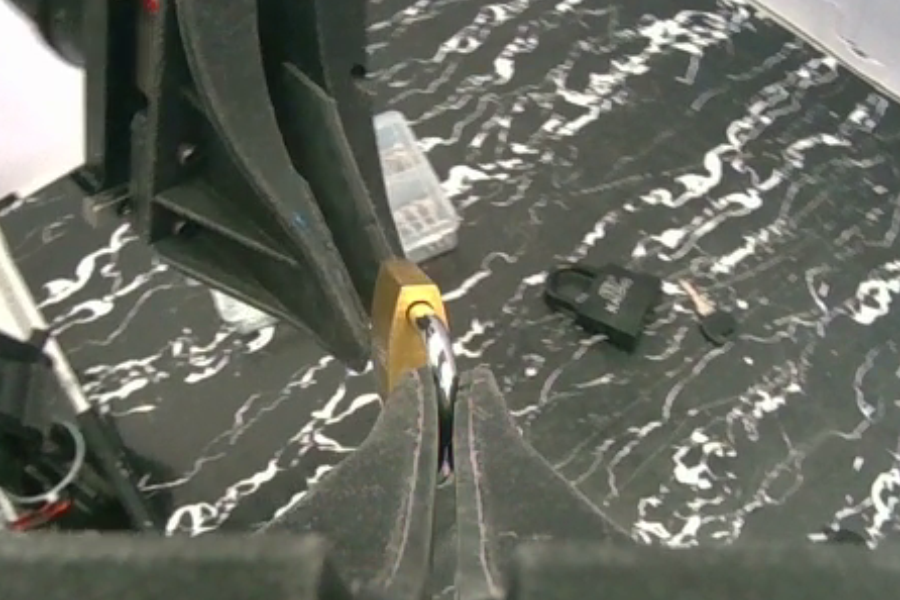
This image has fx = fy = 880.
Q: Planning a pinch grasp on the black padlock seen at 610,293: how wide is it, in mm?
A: Just about 54 mm.
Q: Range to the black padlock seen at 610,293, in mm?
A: Around 667 mm.
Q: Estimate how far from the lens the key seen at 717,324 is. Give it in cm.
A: 67.1 cm or so.
